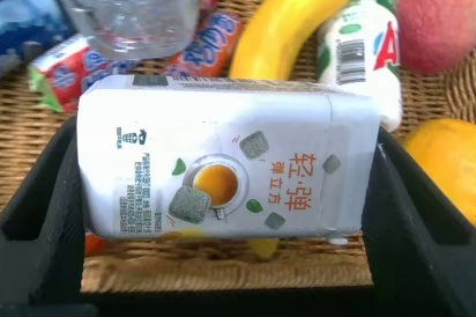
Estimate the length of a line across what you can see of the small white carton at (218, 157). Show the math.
Physical span ≈ 7.6 cm
Edges: (77, 157), (372, 157)
Apparent span = 372 − 77 = 295 px
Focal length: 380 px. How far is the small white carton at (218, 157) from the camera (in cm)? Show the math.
Depth = focal length × physical span / apparent span = 380 × 7.6 / 295 = 9.8 cm
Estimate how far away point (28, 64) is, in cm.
20.6
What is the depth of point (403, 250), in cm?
8.3
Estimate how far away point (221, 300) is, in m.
0.22
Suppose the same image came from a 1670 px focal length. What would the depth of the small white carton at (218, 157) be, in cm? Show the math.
Depth = focal length × physical span / apparent span = 1670 × 7.6 / 295 = 43.0 cm
